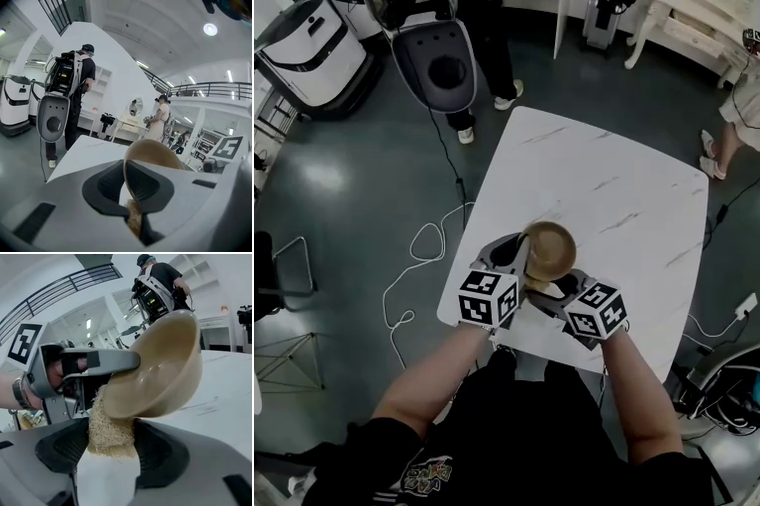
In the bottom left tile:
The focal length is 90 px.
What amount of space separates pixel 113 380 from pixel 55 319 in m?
2.913

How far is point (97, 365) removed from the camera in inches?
4.55

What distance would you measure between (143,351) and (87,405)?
0.126 m

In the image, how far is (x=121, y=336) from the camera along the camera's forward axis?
1919 millimetres

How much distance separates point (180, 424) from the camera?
204 mm

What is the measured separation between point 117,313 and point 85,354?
2.932m

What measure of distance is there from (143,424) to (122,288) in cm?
352.9

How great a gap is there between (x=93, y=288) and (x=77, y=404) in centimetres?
321.9

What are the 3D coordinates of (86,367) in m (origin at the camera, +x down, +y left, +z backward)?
(-0.016, 0.052, -0.115)

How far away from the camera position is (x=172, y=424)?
21.6 centimetres

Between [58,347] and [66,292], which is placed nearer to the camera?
[58,347]

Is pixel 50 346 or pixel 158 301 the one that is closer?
pixel 50 346

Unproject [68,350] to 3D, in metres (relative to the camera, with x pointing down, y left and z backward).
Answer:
(-0.038, 0.073, -0.101)

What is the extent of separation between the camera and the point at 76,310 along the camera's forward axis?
6.675 ft

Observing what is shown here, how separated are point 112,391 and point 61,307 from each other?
2.986 m

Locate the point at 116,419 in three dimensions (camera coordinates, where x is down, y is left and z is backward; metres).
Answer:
(0.033, 0.007, -0.076)

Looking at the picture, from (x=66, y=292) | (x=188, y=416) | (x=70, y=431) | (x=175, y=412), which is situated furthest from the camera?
(x=66, y=292)

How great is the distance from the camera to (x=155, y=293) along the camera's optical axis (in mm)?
563

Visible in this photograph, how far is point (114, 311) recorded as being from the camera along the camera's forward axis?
7.475 ft

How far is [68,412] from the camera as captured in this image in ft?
0.381

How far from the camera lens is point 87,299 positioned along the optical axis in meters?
1.875

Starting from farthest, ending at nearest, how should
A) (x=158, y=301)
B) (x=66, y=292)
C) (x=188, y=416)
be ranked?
(x=66, y=292) > (x=158, y=301) > (x=188, y=416)

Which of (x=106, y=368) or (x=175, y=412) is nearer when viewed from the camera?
(x=106, y=368)
